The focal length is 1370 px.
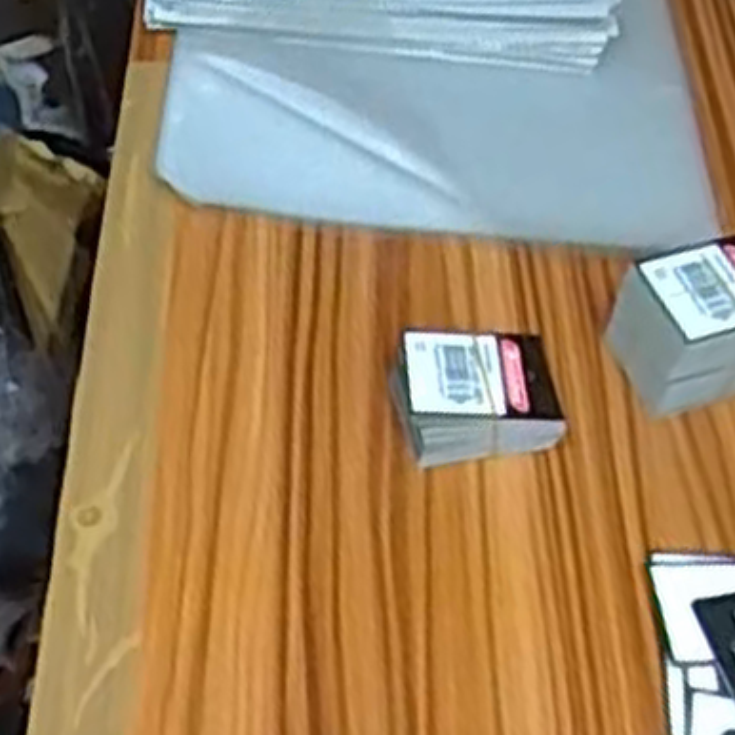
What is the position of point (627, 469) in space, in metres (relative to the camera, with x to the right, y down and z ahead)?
(0.092, 0.035, 0.504)

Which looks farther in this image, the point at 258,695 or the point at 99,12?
the point at 99,12

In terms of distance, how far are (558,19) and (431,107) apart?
0.073 m

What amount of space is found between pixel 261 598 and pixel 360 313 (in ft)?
0.418

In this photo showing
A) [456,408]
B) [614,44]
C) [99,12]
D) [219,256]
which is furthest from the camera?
[99,12]

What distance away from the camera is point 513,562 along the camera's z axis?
0.482 m

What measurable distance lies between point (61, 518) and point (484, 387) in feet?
0.500

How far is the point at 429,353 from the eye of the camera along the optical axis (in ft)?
1.619

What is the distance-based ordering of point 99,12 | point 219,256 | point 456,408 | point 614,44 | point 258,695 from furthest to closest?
point 99,12 → point 614,44 → point 219,256 → point 456,408 → point 258,695

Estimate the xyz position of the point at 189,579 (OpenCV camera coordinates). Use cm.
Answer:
(-5.9, 6.9, 45.5)

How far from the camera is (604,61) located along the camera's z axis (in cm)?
62.6

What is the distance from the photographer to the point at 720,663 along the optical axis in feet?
1.500

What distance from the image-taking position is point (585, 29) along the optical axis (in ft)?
2.049

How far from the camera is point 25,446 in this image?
70.6cm

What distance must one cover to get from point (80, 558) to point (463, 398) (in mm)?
141

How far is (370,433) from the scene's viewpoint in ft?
1.653

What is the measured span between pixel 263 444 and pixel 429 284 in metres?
0.103

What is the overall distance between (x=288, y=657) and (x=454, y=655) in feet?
0.178

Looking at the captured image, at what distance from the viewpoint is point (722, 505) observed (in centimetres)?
50.6

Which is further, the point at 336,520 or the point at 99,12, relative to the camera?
the point at 99,12

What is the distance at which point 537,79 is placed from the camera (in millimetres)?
620

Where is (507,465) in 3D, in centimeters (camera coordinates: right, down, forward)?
(4.9, 3.4, 50.0)
